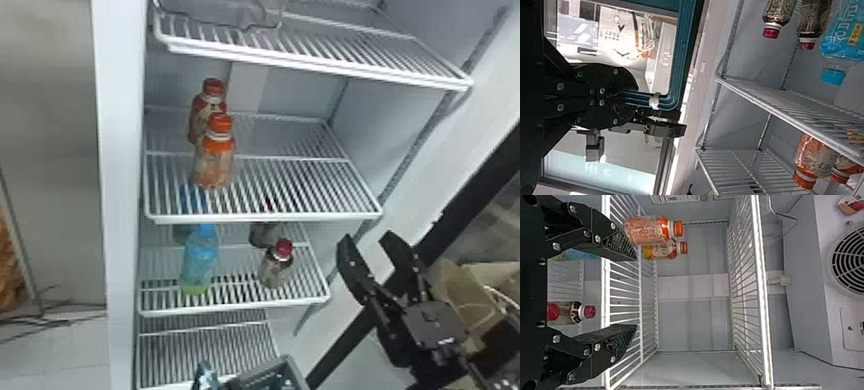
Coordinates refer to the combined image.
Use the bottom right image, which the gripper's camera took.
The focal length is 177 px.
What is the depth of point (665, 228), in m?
0.40
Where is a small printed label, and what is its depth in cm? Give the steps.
Position in the image: (853, 327)
Opposite edges: (852, 308), (852, 349)
Apparent size = 349 - 308 = 41 px
Physical size ≈ 9.6 cm
Depth = focal length * physical size / apparent size = 177 * 9.6 / 41 = 41.4 cm
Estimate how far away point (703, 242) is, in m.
0.68
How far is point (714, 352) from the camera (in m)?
0.59
